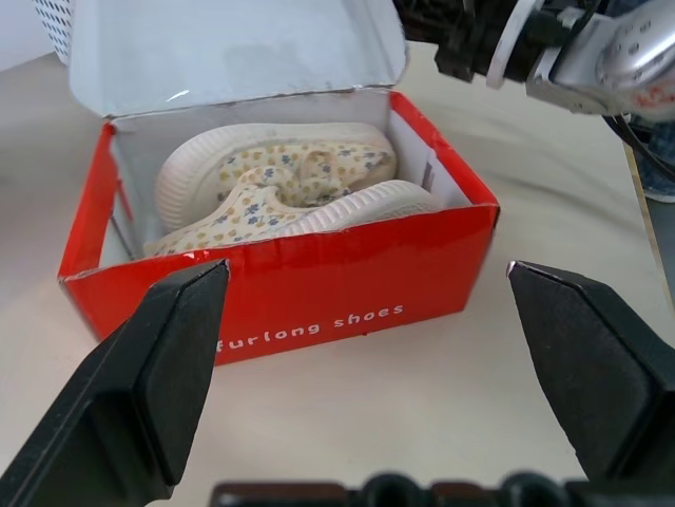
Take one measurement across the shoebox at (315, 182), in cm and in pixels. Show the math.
Actual size ≈ 19.8 cm
Edges: (87, 182), (481, 182)
Size in the image = 481 - 87 = 394 px
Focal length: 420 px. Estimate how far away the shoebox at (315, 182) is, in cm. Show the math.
Distance = focal length · actual size / size in the image = 420 · 19.8 / 394 = 21.1 cm
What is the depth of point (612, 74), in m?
0.22
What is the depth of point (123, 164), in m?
0.25
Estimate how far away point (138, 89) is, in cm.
25.1
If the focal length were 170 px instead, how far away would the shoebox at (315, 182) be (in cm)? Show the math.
Distance = focal length · actual size / size in the image = 170 · 19.8 / 394 = 8.5 cm
